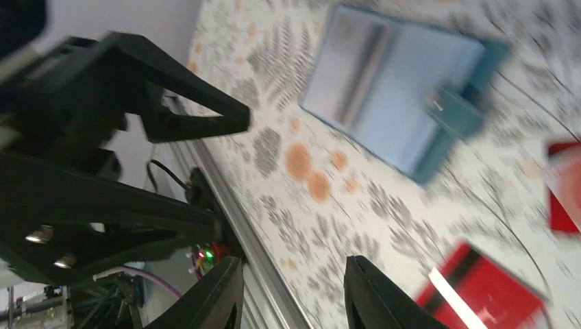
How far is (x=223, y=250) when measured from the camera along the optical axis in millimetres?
426

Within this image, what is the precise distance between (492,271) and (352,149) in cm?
13.8

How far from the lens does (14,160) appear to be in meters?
0.096

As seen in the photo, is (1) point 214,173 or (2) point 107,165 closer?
(2) point 107,165

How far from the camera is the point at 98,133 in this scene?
160 mm

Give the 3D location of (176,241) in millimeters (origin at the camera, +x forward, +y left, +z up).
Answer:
(123, 48, -31)

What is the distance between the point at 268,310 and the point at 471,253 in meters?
0.255

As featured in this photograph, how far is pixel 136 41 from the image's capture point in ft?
0.518

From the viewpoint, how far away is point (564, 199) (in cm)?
16.1

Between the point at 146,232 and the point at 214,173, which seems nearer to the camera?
the point at 146,232

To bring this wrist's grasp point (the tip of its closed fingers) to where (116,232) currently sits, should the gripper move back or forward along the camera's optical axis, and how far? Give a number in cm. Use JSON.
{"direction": "forward", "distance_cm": 3.6}

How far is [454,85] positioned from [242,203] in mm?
300

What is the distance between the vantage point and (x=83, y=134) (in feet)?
0.483

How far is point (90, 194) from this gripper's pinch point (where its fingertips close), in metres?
0.076

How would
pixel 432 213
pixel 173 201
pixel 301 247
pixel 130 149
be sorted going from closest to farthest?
1. pixel 173 201
2. pixel 432 213
3. pixel 301 247
4. pixel 130 149

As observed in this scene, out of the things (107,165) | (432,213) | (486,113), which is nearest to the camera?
(107,165)

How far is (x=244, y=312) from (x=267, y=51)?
1.149 feet

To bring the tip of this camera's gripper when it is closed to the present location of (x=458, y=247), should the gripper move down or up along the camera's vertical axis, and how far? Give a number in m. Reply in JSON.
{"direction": "down", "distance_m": 0.022}

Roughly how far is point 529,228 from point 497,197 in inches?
0.93

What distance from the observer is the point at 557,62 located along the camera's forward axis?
163 millimetres

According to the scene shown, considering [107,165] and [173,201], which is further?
[107,165]

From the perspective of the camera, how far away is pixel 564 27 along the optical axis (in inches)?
6.32

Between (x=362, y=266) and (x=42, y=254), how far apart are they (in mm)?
124

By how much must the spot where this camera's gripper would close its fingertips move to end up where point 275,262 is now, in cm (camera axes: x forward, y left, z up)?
(26.4, 2.2, -8.2)

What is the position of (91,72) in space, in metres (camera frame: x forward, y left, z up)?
(0.139, 0.096, 0.045)

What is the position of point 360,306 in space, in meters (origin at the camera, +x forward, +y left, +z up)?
(0.079, -0.019, -0.038)

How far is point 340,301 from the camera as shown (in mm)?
283
